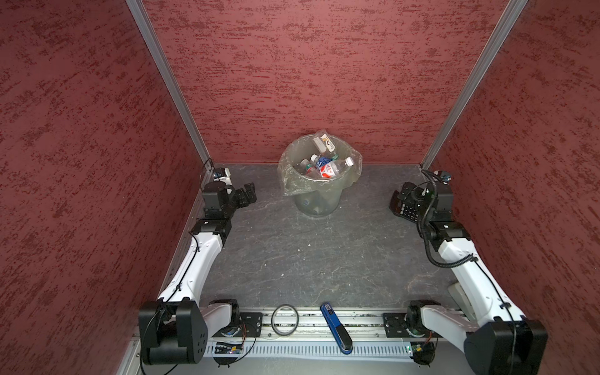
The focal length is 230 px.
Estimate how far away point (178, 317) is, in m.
0.396
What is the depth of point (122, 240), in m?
0.694
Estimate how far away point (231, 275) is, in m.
0.869
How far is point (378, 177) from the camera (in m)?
1.191
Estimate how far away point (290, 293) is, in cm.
82.7
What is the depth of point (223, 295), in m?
0.827
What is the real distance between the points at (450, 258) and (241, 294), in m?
0.686
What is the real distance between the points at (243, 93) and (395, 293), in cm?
99.0
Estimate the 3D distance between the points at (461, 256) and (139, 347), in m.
0.977
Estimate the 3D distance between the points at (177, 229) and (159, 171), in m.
0.280
